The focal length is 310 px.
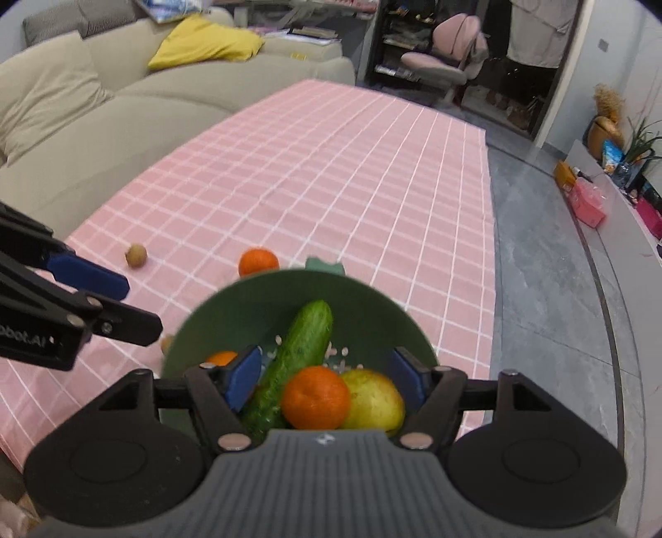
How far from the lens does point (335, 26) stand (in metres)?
1.92

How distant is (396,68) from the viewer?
2.20m

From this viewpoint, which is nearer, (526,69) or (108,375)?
(108,375)

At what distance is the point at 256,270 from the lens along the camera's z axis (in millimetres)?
304

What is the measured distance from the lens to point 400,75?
6.989 feet

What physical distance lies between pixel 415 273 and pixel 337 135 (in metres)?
0.37

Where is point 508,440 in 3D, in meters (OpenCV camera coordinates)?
(0.037, 0.033, 0.049)

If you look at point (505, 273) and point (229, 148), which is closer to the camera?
point (229, 148)

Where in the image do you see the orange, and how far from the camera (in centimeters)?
(316,398), 17.9 centimeters

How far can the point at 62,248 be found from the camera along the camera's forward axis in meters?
0.12

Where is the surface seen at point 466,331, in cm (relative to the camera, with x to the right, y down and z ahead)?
(15.9, 6.1, 32.5)

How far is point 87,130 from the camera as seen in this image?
54.3 cm

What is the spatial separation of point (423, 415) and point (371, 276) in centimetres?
30.0

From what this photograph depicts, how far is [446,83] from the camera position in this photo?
5.694 feet

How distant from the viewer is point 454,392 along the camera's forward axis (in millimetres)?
74

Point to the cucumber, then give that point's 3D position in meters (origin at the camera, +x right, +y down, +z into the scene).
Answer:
[298, 352], at (-0.022, 0.055, 0.224)

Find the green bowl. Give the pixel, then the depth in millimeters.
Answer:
(355, 298), 250 millimeters

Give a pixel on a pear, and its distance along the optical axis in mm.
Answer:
(375, 399), 205 mm

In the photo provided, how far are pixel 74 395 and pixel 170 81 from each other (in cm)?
101.5

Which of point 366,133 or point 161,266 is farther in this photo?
point 366,133

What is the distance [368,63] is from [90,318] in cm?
282.3
